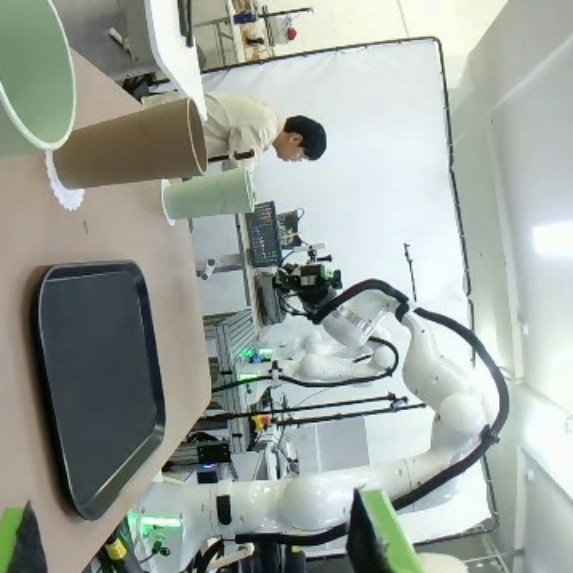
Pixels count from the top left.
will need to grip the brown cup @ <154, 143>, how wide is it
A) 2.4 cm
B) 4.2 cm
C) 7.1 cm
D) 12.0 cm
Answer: C
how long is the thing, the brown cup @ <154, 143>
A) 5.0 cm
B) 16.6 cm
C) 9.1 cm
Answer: B
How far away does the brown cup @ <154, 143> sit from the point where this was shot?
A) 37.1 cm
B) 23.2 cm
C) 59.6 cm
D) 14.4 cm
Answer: C
